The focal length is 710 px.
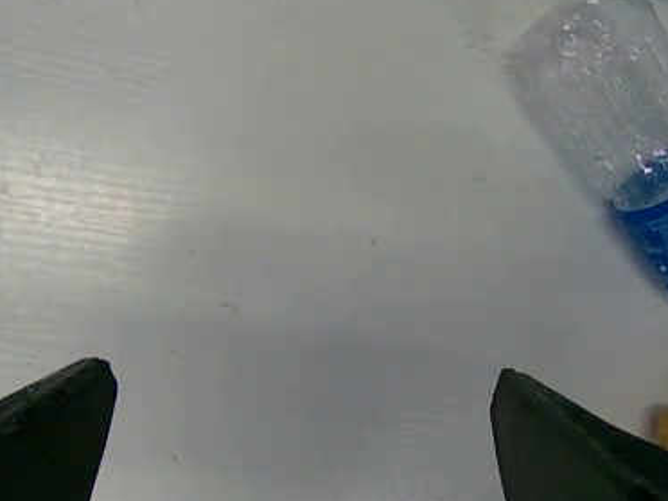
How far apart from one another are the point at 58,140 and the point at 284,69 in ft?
0.35

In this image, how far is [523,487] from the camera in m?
0.12

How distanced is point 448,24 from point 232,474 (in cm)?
24.5

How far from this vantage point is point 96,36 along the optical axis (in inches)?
12.56

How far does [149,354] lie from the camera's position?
0.33m

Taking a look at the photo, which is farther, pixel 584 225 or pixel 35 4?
pixel 584 225

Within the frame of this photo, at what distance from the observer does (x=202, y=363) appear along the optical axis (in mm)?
332

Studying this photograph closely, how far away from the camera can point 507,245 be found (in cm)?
36.6

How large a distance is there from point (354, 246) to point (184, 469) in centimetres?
13.5

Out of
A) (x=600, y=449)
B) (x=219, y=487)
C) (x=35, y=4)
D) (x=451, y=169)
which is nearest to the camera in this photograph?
(x=600, y=449)

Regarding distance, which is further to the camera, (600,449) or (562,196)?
(562,196)

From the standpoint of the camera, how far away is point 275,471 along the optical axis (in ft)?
1.12

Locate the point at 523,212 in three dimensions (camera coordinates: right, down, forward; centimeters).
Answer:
(9.8, -1.9, 36.8)

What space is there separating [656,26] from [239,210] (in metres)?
0.21

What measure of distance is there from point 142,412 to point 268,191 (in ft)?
0.39

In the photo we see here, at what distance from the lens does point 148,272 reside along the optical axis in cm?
32.5

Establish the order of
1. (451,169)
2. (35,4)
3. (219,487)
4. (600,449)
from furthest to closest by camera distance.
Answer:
(451,169), (219,487), (35,4), (600,449)

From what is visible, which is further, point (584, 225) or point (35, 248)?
point (584, 225)

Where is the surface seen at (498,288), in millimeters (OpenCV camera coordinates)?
(85, 20, 365)

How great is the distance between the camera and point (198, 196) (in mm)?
330

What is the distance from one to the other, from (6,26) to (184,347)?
0.529 ft

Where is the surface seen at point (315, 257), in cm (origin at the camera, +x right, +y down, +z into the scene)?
(-0.9, 0.4, 34.3)

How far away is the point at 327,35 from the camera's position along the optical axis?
34.3 centimetres
